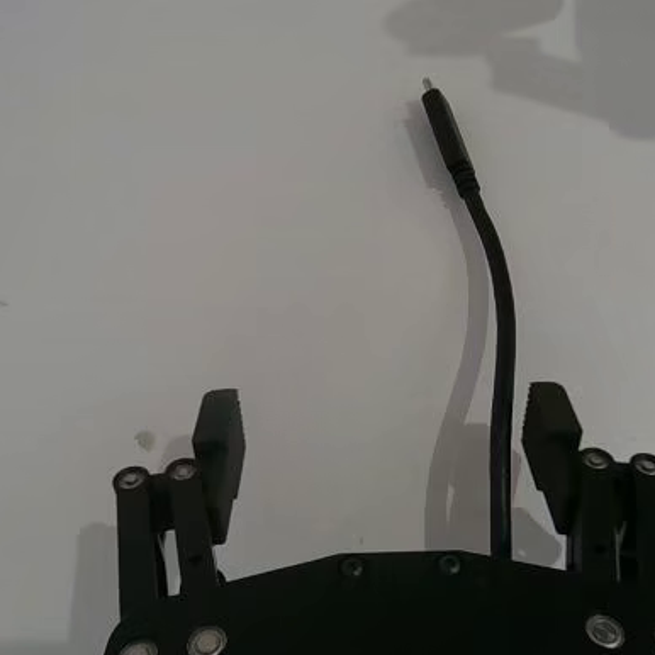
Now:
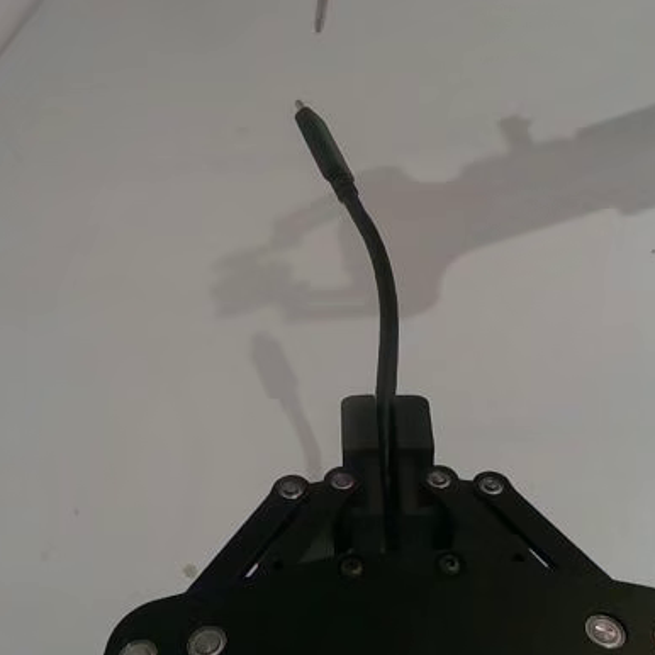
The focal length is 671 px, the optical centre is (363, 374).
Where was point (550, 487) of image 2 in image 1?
out of view
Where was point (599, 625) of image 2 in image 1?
on the gripper
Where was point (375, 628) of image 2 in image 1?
on the gripper
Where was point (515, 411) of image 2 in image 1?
[645, 320]
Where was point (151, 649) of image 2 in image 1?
on the gripper
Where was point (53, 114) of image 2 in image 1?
out of view
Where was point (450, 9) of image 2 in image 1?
out of view
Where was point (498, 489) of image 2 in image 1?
on the gripper
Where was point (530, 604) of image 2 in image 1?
on the gripper
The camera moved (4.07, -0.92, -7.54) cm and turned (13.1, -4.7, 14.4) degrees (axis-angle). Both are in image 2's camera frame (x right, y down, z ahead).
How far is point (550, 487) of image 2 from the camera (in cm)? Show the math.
Same point in image 1: out of view, so can't triangulate
Estimated depth ~ 25.6 cm
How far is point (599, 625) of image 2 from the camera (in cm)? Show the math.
Same point in image 1: it moves with the camera, so can't triangulate
Estimated depth ~ 10.3 cm
